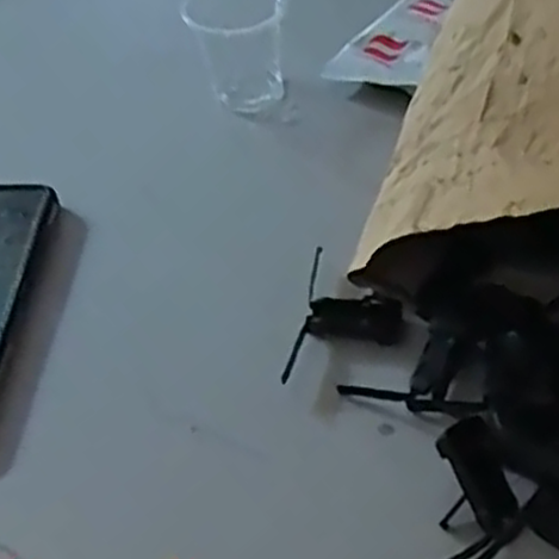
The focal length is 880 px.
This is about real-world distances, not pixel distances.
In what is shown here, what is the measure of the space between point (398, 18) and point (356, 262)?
24.4 cm

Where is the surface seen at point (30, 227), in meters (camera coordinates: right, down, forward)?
(-0.133, -0.028, 0.487)

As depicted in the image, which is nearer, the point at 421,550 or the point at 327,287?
the point at 421,550

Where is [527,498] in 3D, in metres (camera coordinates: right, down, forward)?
(0.104, 0.092, 0.360)

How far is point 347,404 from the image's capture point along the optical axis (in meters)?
0.414

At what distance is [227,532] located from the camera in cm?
41.1

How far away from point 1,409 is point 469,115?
26.6 cm

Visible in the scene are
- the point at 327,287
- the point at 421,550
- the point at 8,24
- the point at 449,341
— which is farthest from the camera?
the point at 8,24

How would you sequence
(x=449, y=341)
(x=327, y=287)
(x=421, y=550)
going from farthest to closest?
(x=327, y=287)
(x=449, y=341)
(x=421, y=550)

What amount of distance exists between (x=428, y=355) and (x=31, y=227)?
0.745 ft

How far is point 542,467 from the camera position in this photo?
36.5 centimetres

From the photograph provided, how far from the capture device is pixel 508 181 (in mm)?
385

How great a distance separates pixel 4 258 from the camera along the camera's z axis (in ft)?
1.575

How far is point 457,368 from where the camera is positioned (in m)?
0.402

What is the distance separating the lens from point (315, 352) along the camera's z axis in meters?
0.430

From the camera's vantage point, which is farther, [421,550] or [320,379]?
[320,379]

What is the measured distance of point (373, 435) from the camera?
0.403m

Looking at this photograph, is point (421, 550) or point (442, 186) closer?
point (421, 550)

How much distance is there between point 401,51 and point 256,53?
0.312 feet

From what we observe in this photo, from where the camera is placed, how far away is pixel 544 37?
44.4 cm

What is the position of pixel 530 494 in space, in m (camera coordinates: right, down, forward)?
(0.105, 0.090, 0.361)

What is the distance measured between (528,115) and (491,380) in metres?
0.128

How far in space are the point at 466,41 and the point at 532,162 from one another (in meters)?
0.115
